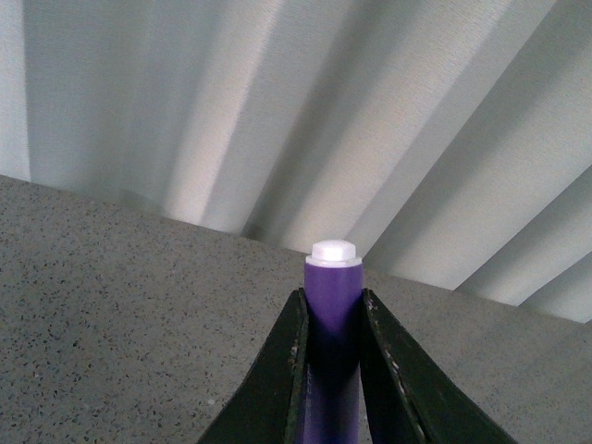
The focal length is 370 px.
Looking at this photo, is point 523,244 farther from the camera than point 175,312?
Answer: yes
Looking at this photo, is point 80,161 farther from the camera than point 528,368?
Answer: no
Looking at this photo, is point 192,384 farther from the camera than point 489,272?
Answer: no
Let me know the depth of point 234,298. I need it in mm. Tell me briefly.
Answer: 336 mm from the camera.
